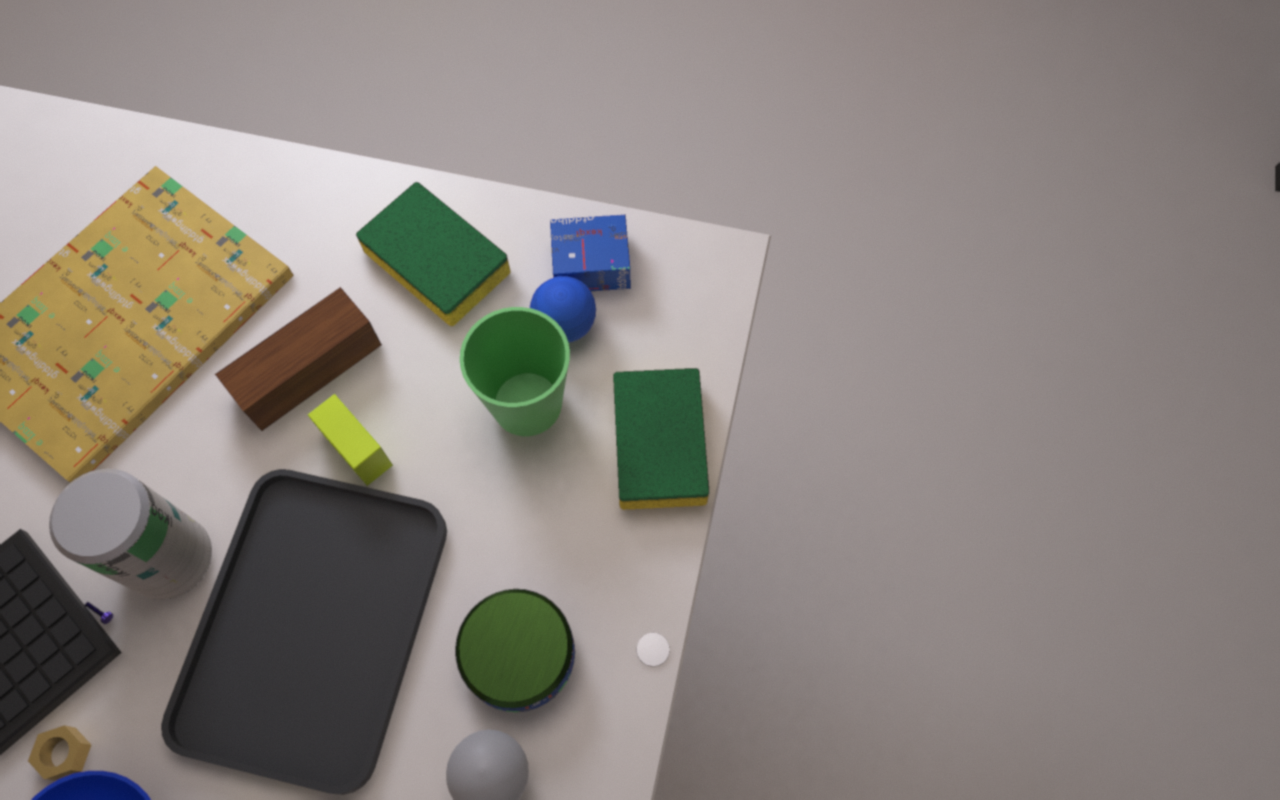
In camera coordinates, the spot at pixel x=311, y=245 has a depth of 36.6 inches.
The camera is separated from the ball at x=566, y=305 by 33.4 inches.
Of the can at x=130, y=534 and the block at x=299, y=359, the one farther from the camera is the block.
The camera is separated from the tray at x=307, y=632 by 31.5 inches.
